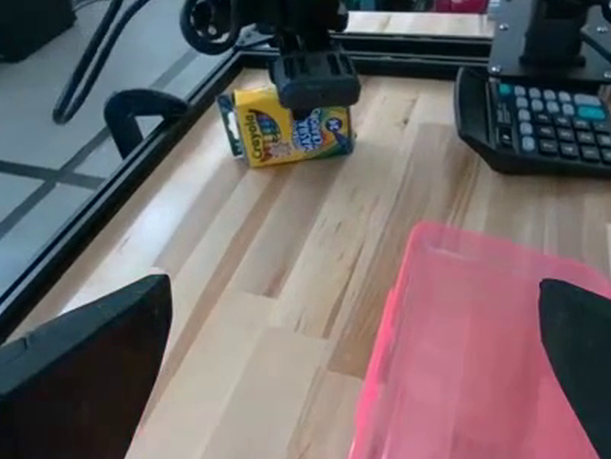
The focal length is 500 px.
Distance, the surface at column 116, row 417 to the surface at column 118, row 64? Roughly 2.980 meters.
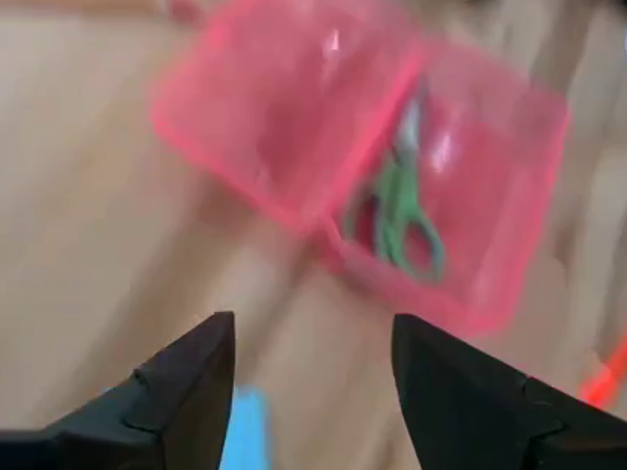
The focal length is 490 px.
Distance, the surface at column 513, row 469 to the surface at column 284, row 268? Roughly 0.243 meters.
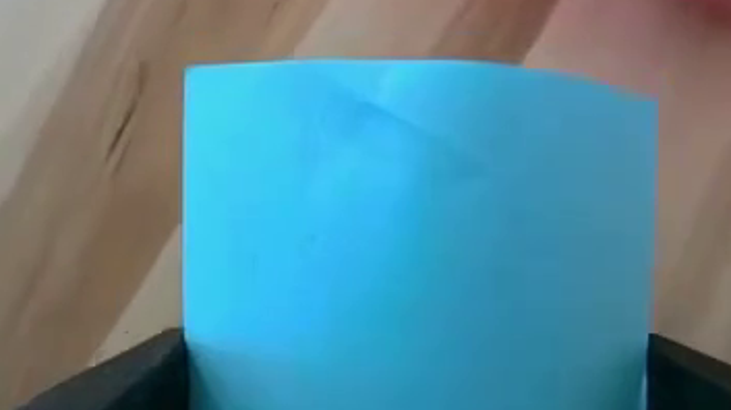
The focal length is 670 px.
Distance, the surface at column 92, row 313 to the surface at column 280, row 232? Roughly 0.065 meters.
